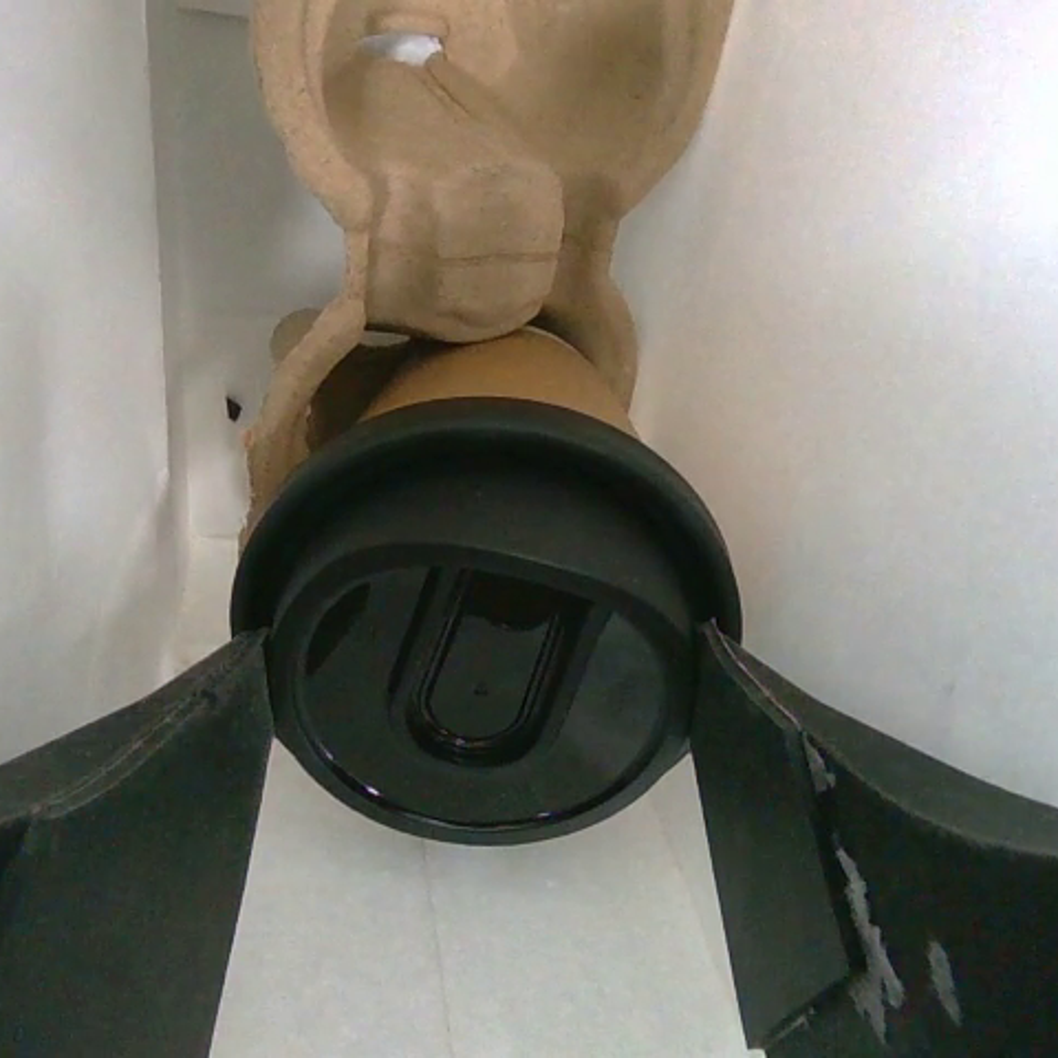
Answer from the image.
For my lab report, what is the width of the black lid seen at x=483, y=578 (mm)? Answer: roughly 77 mm
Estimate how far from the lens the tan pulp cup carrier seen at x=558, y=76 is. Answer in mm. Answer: The camera is 188 mm from the tan pulp cup carrier seen at x=558, y=76.
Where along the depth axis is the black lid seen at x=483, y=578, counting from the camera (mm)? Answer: Maybe 133 mm.
